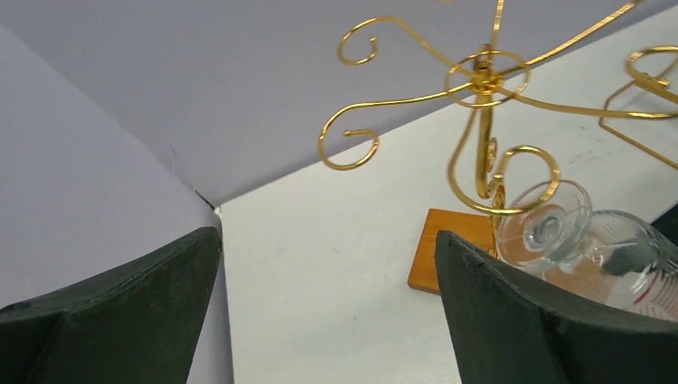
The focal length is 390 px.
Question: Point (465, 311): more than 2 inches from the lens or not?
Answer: yes

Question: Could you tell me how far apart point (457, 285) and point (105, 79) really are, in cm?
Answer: Best guess: 56.6 centimeters.

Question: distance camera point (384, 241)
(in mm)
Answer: Point (384, 241) sits about 599 millimeters away.

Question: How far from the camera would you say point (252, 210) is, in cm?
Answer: Approximately 72.8 centimeters.

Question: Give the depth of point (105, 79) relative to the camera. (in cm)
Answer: I'd estimate 52.4 centimeters.

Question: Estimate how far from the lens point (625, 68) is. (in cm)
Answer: I'd estimate 62.0 centimeters.

